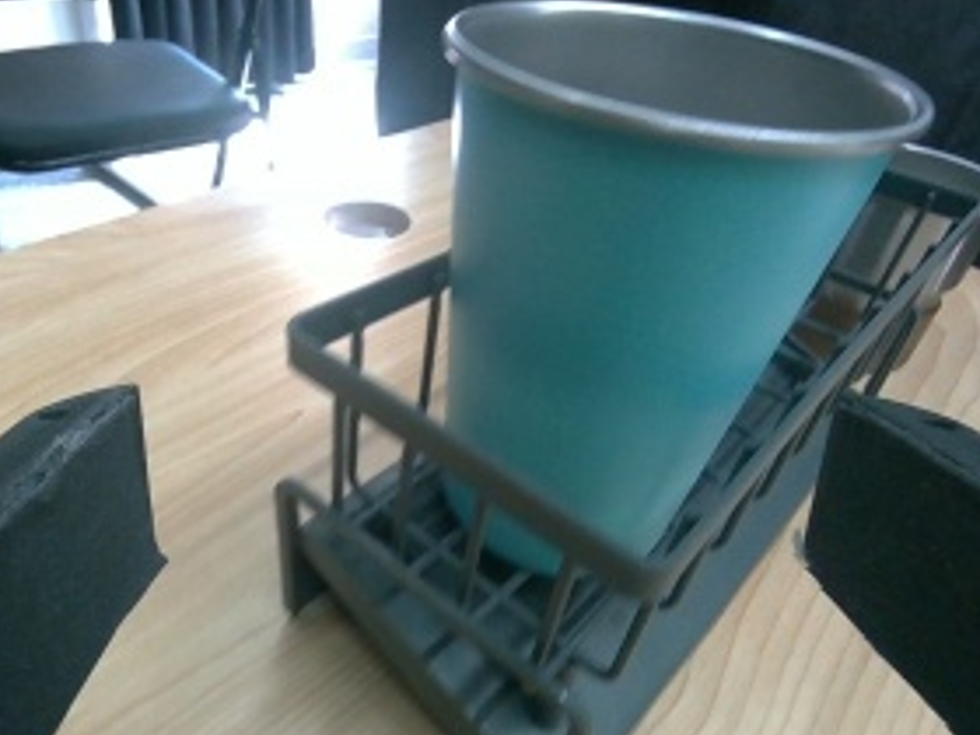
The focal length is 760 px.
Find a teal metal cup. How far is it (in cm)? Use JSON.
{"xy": [680, 138], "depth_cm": 10.8}
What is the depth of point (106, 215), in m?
1.70
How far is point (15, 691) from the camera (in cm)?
6.7
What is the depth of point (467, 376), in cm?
16.6
